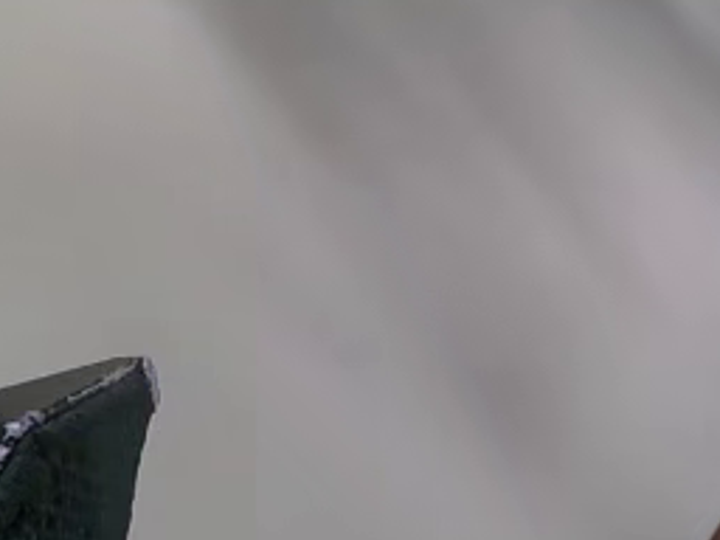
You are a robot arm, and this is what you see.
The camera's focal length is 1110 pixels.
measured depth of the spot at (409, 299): 22.1 centimeters
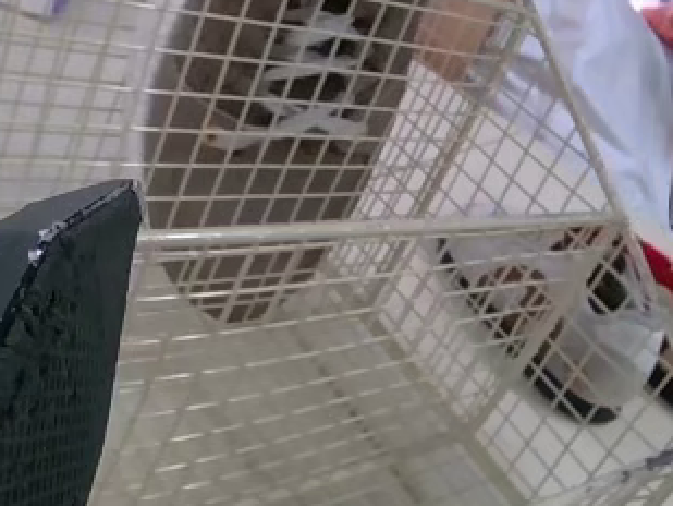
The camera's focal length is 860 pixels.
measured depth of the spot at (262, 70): 27.1 centimeters
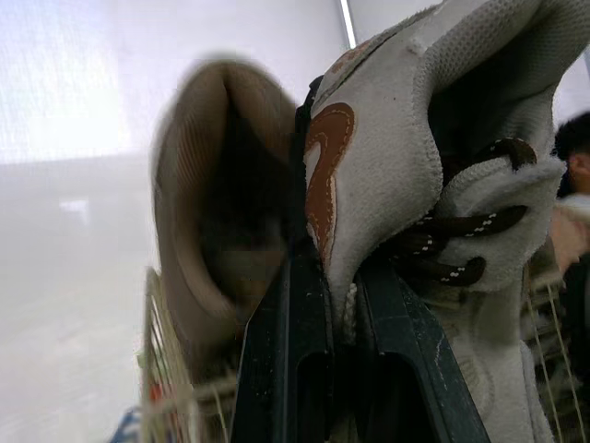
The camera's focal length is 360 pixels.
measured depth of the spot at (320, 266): 7.4 centimeters
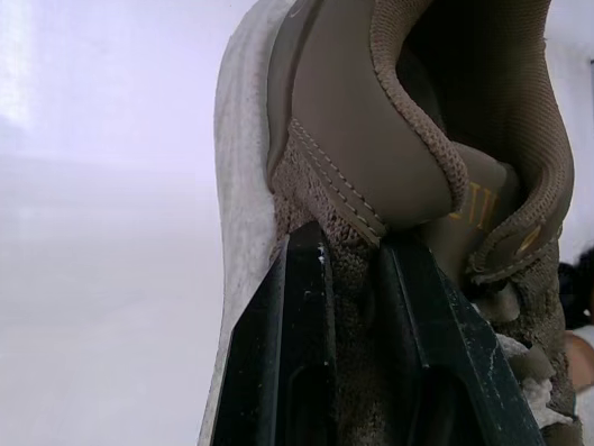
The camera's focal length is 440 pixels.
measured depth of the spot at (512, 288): 10.2 centimeters
